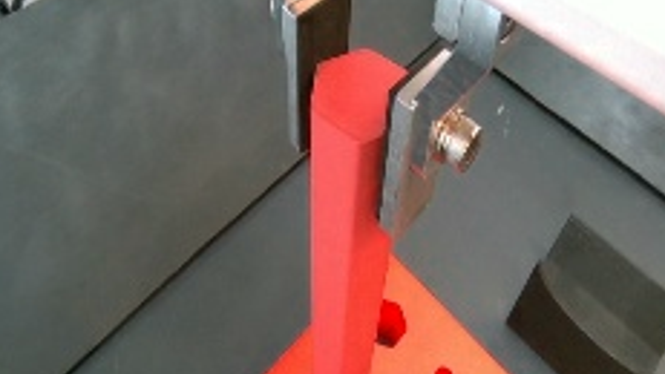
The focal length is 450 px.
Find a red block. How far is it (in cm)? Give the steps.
Pixel: (349, 251)
Edges: (312, 232), (387, 238)
Size in the image = √((387 - 312)² + (238 - 232)²) = 75 px
True size ≈ 2.8 cm
Depth = focal length · true size / size in the image = 450 · 2.8 / 75 = 16.8 cm
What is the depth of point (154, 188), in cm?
42.2
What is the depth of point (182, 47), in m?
0.430
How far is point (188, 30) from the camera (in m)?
0.432
